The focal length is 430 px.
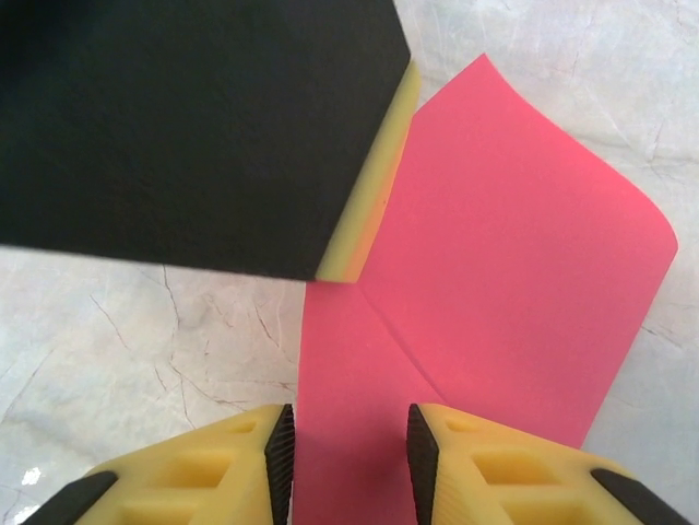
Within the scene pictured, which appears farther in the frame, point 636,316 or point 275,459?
point 636,316

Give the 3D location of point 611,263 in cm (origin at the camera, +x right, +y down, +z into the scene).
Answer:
(8.7, 0.0, 13.9)

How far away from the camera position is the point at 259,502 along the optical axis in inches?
2.55

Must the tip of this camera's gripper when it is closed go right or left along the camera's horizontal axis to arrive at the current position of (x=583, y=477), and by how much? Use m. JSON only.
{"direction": "right", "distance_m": 0.032}

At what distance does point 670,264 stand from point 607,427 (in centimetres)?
6.1

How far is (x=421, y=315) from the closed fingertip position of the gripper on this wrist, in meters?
0.048

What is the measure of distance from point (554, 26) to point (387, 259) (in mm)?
157

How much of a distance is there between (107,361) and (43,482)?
0.109 feet

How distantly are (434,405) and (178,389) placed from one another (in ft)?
0.248

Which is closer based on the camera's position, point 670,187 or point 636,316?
point 636,316

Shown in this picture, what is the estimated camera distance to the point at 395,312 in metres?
0.131

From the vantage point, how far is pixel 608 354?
12.6cm

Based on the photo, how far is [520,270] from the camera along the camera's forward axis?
0.137m

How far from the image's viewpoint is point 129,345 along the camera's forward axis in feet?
0.424

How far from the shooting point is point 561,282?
136 millimetres

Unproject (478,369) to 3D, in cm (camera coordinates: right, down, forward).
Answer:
(3.9, 3.0, 12.4)

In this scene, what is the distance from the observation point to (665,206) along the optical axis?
0.154 meters

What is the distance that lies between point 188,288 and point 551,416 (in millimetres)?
115

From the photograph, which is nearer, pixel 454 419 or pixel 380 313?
pixel 454 419

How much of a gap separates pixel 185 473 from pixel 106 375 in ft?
0.232

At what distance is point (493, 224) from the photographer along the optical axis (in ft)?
0.474

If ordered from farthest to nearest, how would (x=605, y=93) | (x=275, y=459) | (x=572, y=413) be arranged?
1. (x=605, y=93)
2. (x=572, y=413)
3. (x=275, y=459)

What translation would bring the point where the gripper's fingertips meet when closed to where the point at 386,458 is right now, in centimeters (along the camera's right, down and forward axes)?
(0.9, 1.5, 1.6)

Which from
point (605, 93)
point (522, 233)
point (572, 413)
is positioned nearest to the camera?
point (572, 413)

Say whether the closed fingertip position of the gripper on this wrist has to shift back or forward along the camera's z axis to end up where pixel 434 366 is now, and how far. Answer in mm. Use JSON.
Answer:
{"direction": "forward", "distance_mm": 31}

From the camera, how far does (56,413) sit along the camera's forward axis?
0.120 meters

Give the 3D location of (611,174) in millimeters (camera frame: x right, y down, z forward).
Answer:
(97, -33, 155)
